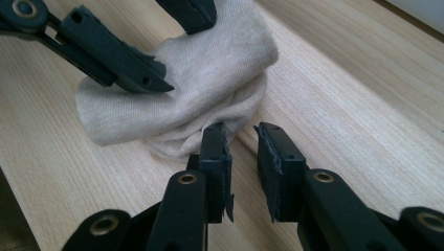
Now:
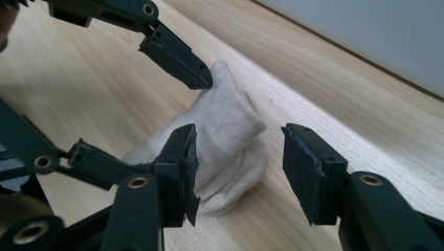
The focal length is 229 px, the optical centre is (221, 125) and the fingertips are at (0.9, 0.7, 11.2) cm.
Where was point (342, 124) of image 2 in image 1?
[347, 74]
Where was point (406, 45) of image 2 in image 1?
out of view
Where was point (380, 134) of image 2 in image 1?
[389, 86]
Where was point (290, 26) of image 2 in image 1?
out of view
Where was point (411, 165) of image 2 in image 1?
[420, 121]
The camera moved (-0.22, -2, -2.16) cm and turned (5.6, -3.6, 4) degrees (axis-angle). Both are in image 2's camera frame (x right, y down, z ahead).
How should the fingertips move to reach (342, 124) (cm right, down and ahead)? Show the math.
Same point in image 1: (347, 74)
Lens distortion: small
Without the rotation = (347, 74) rotated by (-5.6, 3.6, -4) degrees = (361, 86)
Disparity in y = 86 - 124 = -38 px
Pixels from centre = 86 - 125 = -39 px
Depth = (focal length * move down - pixels from centre * move ahead) / disparity = (229 * (-2) - (-39) * (-2.16)) / (-38) = (-458 - 84.24) / (-38) = -542.24 / (-38) = 14.3 cm
Right of the camera ~ 7.7 cm
Down from the camera ~ 0.0 cm
From the fingertips = (right, down, depth) - fingertips = (7.7, 0.0, 14.3) - (0.9, 0.7, 11.2) = (6.8, -0.7, 3.1) cm
Would the fingertips close on that exact spot? no
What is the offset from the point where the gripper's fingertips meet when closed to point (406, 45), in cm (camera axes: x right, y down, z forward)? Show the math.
Same point in image 1: out of view, so can't triangulate
Estimated depth ~ 11.8 cm
Right of the camera ~ 9.7 cm
Down from the camera ~ -4.2 cm
From the fingertips = (right, down, depth) - fingertips = (9.7, -4.2, 11.8) - (0.9, 0.7, 11.2) = (8.8, -4.9, 0.6) cm
Would the fingertips close on that exact spot? no
